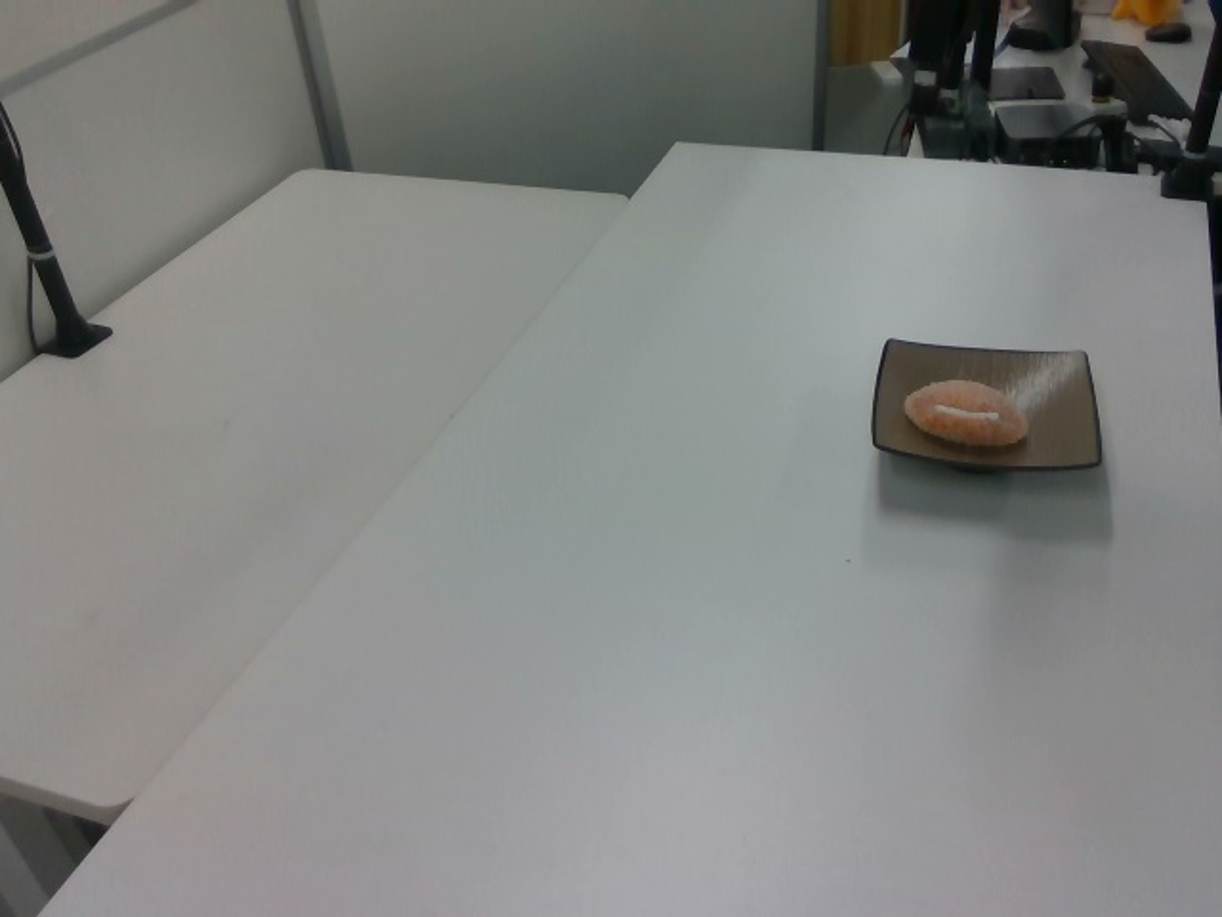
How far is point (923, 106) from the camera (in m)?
0.941
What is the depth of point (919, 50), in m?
0.909
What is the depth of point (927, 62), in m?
0.906
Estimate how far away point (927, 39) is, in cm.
92.8
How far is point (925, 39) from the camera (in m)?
0.926
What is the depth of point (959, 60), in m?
1.006
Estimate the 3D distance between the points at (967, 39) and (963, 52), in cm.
1.2
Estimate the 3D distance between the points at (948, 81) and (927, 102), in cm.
10.0
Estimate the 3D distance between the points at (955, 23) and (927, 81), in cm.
4.7
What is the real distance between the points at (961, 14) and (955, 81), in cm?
10.1
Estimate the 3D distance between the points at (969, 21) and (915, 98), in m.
0.097
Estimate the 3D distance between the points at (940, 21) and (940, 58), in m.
0.026
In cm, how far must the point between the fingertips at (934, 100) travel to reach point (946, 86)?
4.3
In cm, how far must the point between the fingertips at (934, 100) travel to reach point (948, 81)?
4.4
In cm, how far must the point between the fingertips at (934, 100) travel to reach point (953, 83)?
4.4
